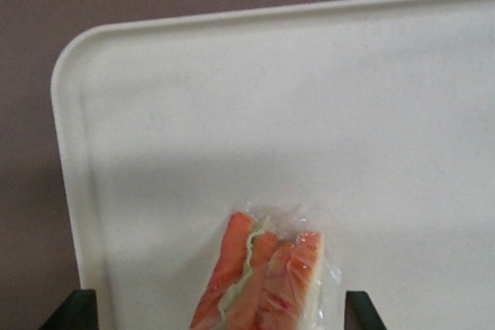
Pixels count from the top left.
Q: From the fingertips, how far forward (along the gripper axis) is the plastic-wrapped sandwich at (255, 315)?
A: 19 mm.
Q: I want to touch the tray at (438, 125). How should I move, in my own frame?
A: Right: 110 mm; up: 58 mm; forward: 81 mm.
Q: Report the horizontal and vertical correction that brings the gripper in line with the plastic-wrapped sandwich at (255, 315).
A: Right: 12 mm; down: 18 mm.
